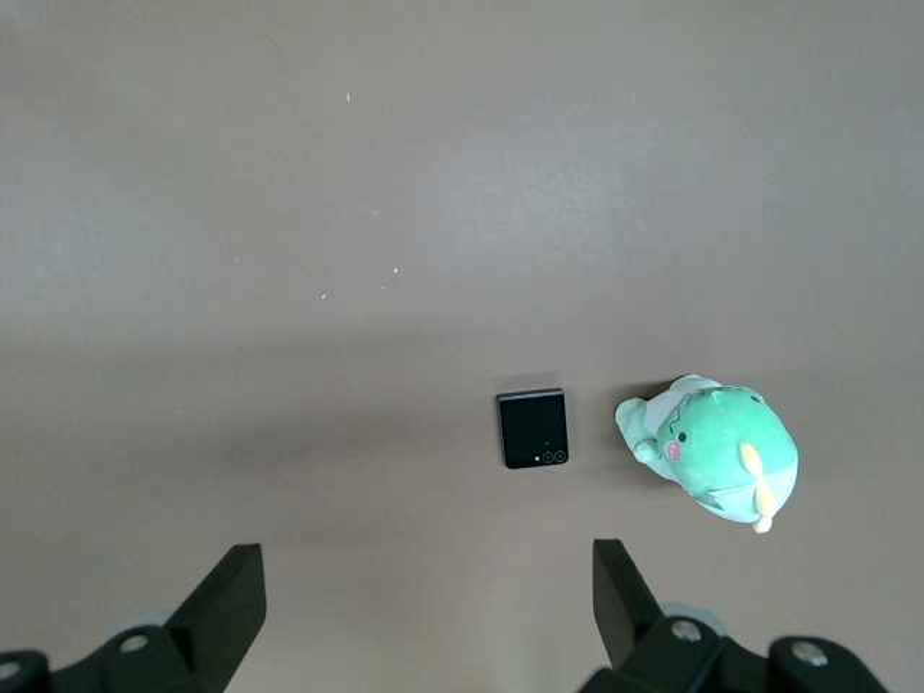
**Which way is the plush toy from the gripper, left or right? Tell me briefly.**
Right, I think.

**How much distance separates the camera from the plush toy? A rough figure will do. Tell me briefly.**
44 cm from the camera.

